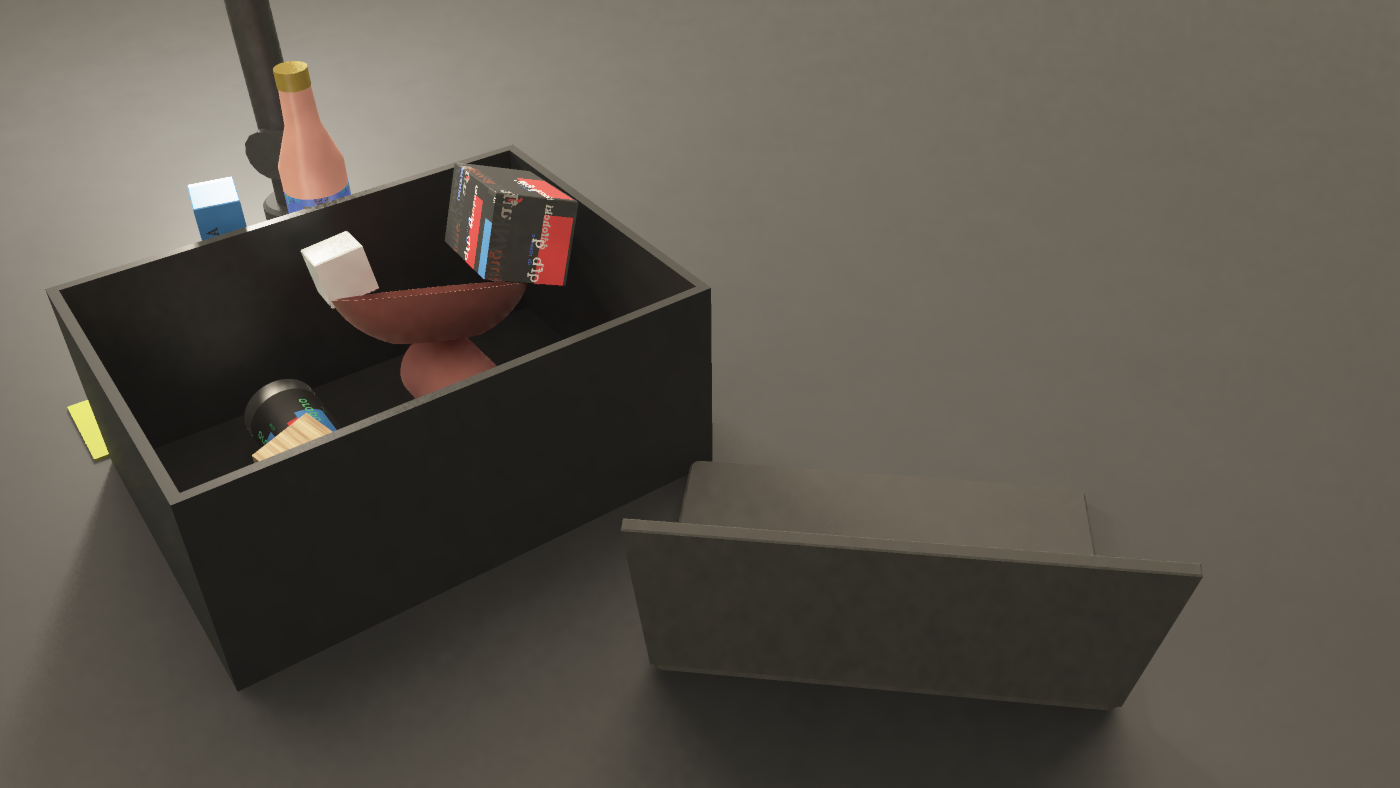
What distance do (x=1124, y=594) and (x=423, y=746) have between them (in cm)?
44.6

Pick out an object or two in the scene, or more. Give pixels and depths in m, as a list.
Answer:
- laptop [898, 587]: 0.715 m
- block [339, 268]: 1.000 m

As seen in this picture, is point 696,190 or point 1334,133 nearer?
point 696,190

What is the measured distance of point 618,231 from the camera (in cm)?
100.3

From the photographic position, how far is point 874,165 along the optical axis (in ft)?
4.770

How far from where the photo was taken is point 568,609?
0.906m

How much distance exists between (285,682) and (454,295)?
29.5 cm

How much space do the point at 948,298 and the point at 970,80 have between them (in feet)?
1.752

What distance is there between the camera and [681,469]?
3.331ft

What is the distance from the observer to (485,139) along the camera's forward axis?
152.1cm

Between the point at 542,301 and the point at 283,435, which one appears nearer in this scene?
the point at 283,435

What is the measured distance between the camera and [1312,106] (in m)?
1.566

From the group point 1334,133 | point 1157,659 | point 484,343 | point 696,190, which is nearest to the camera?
point 1157,659

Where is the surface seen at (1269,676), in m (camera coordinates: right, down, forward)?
(0.386, 0.191, 0.849)

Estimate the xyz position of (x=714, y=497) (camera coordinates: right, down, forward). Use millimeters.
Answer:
(11, 81, 982)

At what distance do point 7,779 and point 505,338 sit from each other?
1.794 feet

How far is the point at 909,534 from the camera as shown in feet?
3.105

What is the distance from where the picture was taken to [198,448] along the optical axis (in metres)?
1.053
